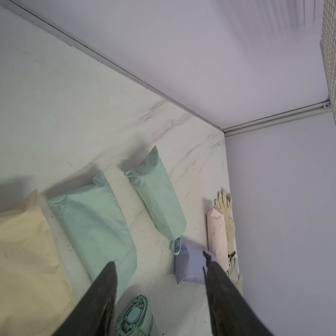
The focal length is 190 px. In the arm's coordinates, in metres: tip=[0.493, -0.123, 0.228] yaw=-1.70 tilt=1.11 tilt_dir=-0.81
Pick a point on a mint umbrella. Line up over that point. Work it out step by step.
Mint umbrella: at (134, 316)
Where the gripper would land: (32, 250)
Offset right in the picture ≈ 0.163 m
Offset up in the picture ≈ -0.105 m
Picture right, in the arm's axes = (cos(yaw), sin(yaw)) = (cos(-1.70), sin(-1.70)) = (-0.129, -0.992)
Picture up, in the arm's axes = (-sin(yaw), cos(yaw)) = (0.992, -0.129)
Move = offset right · picture right + offset up · picture up = 0.163 · (-0.129, -0.992) + (-0.105) · (0.992, -0.129) = (-0.125, -0.148) m
Target = tip + move = (0.493, -0.123) + (-0.125, -0.148) = (0.368, -0.271) m
Length of the move = √((-0.125)² + (-0.148)²) = 0.194 m
Lined up already (within 0.02 m)? 0.194 ≥ 0.02, so no
